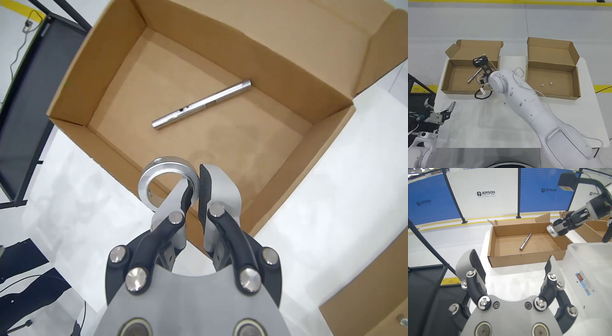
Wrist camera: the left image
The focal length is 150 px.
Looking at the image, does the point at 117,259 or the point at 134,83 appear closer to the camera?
the point at 117,259

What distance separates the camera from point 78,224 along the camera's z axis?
0.924 feet

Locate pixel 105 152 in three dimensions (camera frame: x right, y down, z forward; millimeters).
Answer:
(-148, -20, 236)

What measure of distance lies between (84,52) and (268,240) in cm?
36.5

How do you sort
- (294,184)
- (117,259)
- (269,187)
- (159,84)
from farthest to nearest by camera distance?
(159,84)
(269,187)
(294,184)
(117,259)

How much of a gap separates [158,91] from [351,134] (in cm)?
29.3

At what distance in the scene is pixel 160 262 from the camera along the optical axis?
0.073 meters

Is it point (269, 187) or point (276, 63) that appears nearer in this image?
point (276, 63)

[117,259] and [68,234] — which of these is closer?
[117,259]

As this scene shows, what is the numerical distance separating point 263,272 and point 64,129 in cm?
28.5

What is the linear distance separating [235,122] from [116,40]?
21.6 cm

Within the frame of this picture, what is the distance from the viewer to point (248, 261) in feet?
0.205

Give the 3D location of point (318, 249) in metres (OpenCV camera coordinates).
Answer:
(0.168, 0.120, 0.206)

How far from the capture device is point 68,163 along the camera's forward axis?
287 millimetres

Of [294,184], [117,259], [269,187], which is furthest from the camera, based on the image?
[269,187]

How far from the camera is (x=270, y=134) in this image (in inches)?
8.45

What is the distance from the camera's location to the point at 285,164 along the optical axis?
0.204m

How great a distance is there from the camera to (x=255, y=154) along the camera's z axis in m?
0.220

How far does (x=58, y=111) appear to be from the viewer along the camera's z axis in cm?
21.0

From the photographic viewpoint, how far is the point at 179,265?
24.7cm

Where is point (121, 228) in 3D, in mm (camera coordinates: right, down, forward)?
(-140, 113, 267)

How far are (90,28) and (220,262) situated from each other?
27.43 inches

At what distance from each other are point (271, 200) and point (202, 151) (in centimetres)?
11.8
